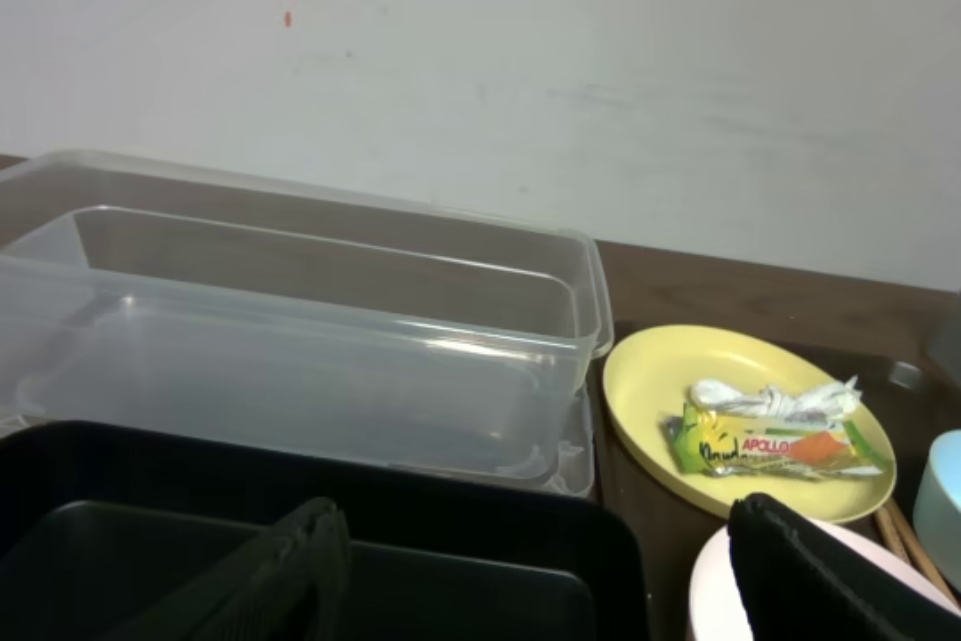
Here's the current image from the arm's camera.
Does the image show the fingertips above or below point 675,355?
Below
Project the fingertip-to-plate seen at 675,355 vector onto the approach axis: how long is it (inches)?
12.0 in
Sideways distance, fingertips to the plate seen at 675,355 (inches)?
Right 4.1 in
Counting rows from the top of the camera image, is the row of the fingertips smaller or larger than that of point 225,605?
Smaller
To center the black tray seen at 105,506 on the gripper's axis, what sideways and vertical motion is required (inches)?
Left 7.6 in and down 4.6 in
